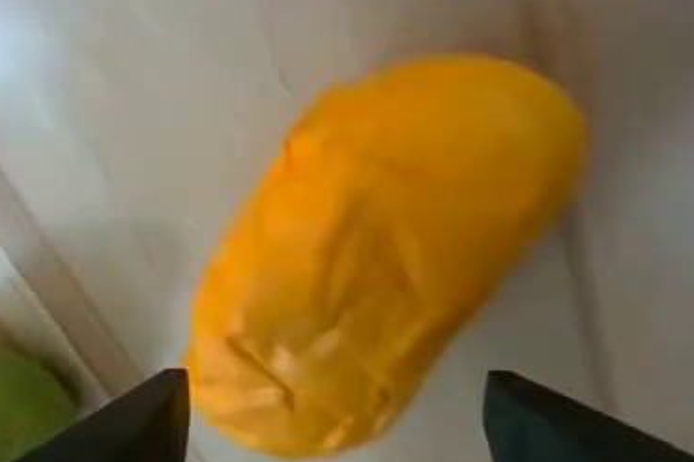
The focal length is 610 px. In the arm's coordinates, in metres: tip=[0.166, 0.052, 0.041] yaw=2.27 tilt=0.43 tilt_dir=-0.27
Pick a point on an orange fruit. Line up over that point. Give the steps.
Orange fruit: pixel (382, 245)
Where the gripper would land: (340, 395)
Gap right in the image ≈ 0.004 m
Gap up in the image ≈ 0.030 m
Image right, in the arm's axes = (cos(yaw), sin(yaw)) = (cos(2.27), sin(2.27)) = (-0.644, 0.765)
Image up, in the arm's axes = (-sin(yaw), cos(yaw)) = (-0.765, -0.644)
Move = gap right * image right + gap up * image up = 0.004 * (-0.644, 0.765) + 0.030 * (-0.765, -0.644) = (-0.026, -0.016) m
Target = tip + move = (0.166, 0.052) + (-0.026, -0.016) = (0.140, 0.036) m
Distance to move = sqrt((-0.026)^2 + (-0.016)^2) = 0.031 m
Lined up already (within 0.02 m)? 0.031 >= 0.02, so no
